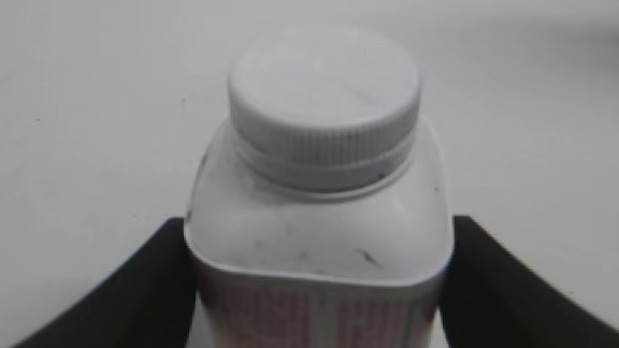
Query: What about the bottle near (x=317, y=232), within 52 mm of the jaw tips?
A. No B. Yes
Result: B
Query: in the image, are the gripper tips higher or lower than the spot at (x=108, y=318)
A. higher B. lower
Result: A
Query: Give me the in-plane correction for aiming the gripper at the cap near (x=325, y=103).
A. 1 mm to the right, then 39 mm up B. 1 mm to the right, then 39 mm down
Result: A
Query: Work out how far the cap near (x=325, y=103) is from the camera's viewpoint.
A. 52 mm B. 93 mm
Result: B
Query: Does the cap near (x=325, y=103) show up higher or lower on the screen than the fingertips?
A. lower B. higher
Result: B
